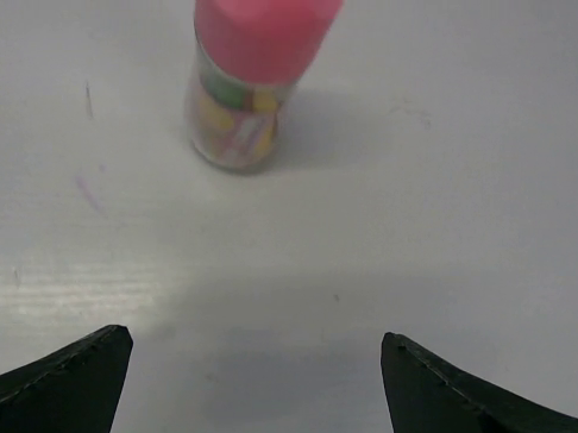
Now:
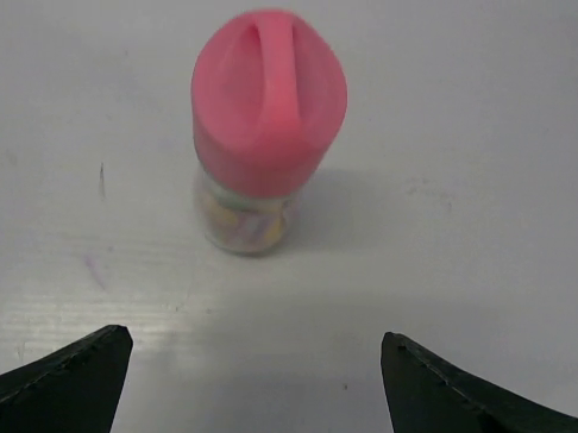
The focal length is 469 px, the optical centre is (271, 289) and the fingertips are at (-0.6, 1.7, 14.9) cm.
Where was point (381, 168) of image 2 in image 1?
[364, 85]
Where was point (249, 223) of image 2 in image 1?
[244, 127]
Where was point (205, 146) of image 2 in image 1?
[207, 20]
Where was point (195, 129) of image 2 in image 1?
[198, 3]
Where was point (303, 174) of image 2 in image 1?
[304, 57]
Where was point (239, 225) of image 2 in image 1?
[234, 130]
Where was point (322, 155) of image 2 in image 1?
[324, 33]
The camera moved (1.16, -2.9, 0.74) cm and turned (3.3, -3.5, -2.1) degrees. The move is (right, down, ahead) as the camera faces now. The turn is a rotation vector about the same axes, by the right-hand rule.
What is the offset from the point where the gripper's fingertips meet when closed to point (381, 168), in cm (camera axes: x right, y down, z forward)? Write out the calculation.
In image 1: (364, 85)
Lens distortion: small
Corrected for the turn = (364, 85) rotated by (-3.3, 3.5, 2.1) degrees = (399, 118)
Shift in y = 118 - 168 = -50 px
Pixels from centre = 118 - 289 = -171 px
Depth = (focal length · move down - pixels from centre · move ahead) / shift = (469 · (-2.9) - (-171) · 0.74) / (-50) = (-1360.1 - (-126.54)) / (-50) = -1233.56 / (-50) = 24.7 cm
Right of the camera = (x - centre x) · depth / focal length = (381 - 271) · 24.7 / 469 = 5.8 cm
Down from the camera = (y - centre y) · depth / focal length = (168 - 289) · 24.7 / 469 = -6.4 cm
Offset = (right, down, depth) - fingertips = (5.8, -6.4, 24.7) - (-0.6, 1.7, 14.9) = (6.4, -8.1, 9.8) cm
Between the fingers? no
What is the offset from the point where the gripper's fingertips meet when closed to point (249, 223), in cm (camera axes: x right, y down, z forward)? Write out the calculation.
In image 1: (244, 127)
Lens distortion: small
Corrected for the turn = (244, 127) rotated by (-3.3, 3.5, 2.1) degrees = (278, 157)
Shift in y = 157 - 223 = -66 px
Pixels from centre = 157 - 289 = -132 px
Depth = (focal length · move down - pixels from centre · move ahead) / shift = (469 · (-2.9) - (-132) · 0.74) / (-66) = (-1360.1 - (-97.68)) / (-66) = -1262.42 / (-66) = 19.1 cm
Right of the camera = (x - centre x) · depth / focal length = (249 - 271) · 19.1 / 469 = -0.9 cm
Down from the camera = (y - centre y) · depth / focal length = (223 - 289) · 19.1 / 469 = -2.7 cm
Offset = (right, down, depth) - fingertips = (-0.9, -2.7, 19.1) - (-0.6, 1.7, 14.9) = (-0.3, -4.4, 4.2) cm
Between the fingers? no
